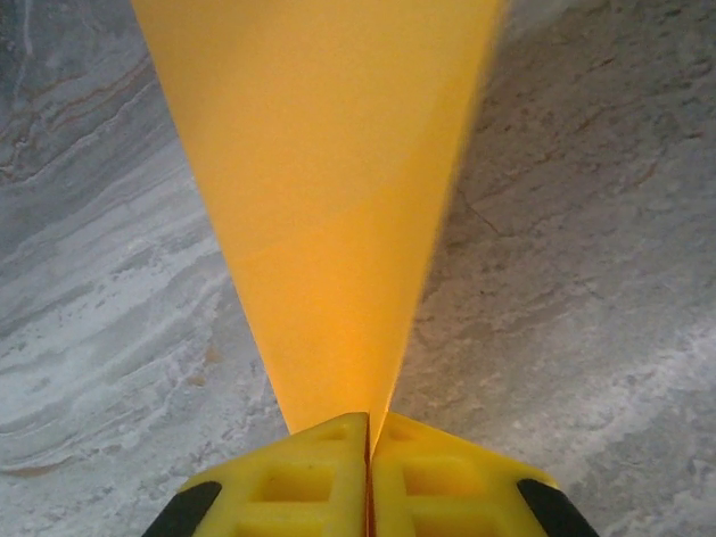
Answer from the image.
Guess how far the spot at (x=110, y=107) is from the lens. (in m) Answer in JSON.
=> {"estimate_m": 0.120}
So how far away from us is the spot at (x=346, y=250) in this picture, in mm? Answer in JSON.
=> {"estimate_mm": 105}
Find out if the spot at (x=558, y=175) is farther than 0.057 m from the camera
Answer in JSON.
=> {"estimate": true}
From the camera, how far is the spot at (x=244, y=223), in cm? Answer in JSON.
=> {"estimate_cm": 11.0}
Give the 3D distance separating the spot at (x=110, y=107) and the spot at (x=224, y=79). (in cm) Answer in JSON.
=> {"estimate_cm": 3.5}
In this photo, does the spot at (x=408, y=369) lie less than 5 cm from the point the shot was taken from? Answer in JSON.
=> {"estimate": false}
